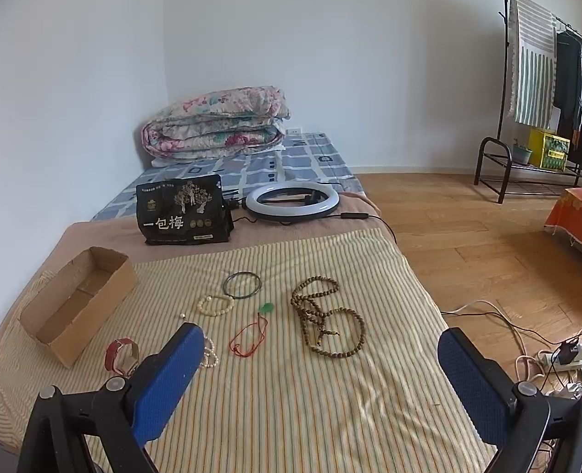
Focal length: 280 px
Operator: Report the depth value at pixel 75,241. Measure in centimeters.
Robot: It's roughly 69.8 centimeters from the lens.
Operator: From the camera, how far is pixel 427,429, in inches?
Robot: I'd estimate 9.8 inches.
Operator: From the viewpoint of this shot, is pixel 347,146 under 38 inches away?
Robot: no
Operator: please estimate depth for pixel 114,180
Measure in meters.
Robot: Around 1.069 meters.
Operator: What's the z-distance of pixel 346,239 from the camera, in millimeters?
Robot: I'd estimate 603 millimeters.
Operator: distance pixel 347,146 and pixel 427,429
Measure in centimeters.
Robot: It comes to 179.5 centimeters.
